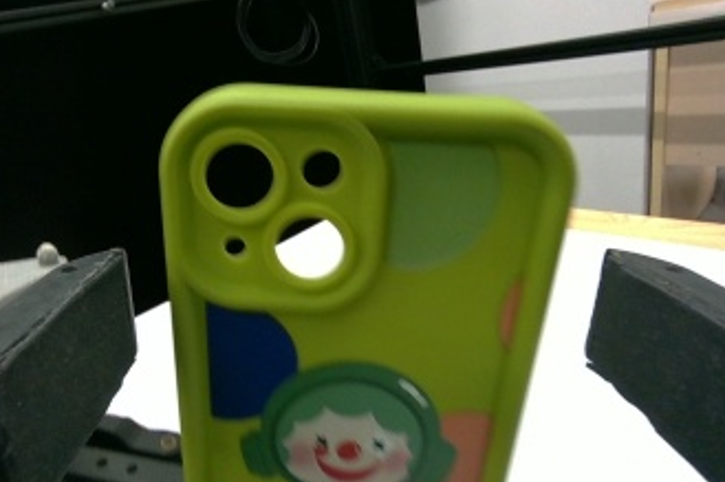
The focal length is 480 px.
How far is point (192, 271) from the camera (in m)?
0.080
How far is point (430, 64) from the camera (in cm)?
136.1
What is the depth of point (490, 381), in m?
0.086
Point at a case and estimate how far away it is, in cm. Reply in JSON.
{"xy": [369, 302], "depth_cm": 8.1}
